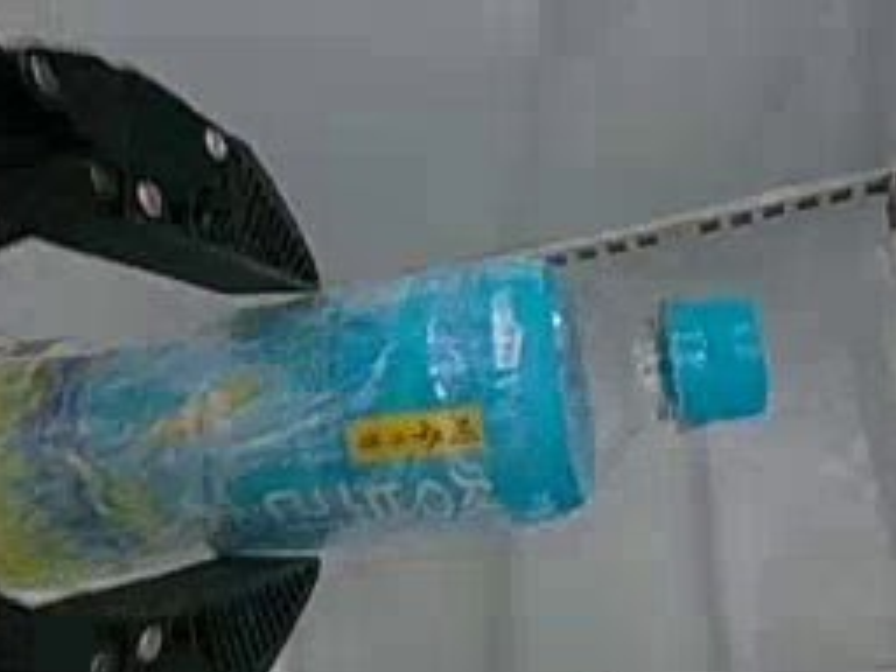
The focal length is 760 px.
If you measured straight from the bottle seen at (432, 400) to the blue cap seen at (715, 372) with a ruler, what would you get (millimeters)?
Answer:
56 millimeters
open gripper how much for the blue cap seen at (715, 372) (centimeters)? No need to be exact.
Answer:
2 centimeters
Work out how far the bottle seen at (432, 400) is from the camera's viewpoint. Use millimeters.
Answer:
151 millimeters
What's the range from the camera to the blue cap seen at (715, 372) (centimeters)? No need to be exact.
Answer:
15 centimeters
